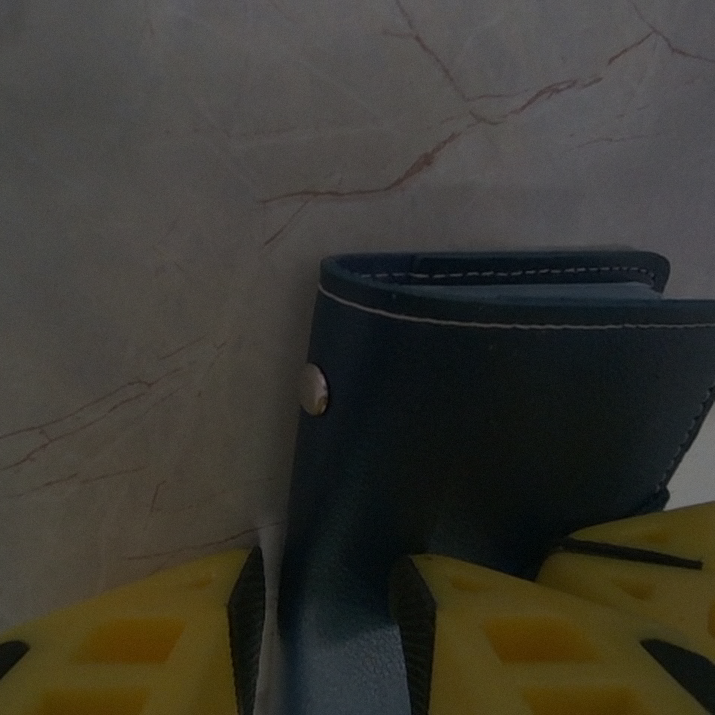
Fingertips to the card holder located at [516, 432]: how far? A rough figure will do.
4 cm away.

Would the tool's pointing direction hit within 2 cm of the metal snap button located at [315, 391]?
no

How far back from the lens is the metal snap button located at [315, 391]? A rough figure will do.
About 8 cm from the camera.

